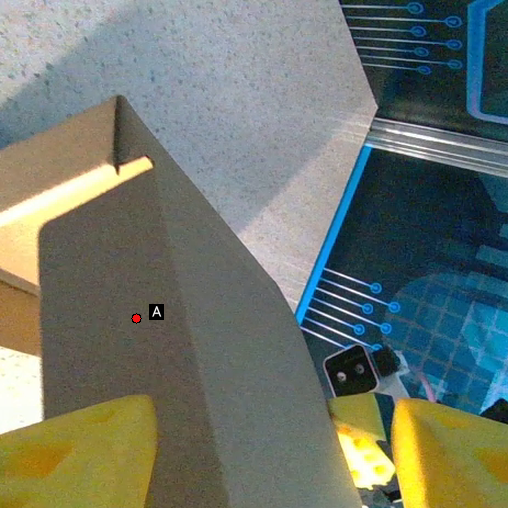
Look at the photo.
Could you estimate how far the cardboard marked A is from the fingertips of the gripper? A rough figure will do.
~6 centimetres.

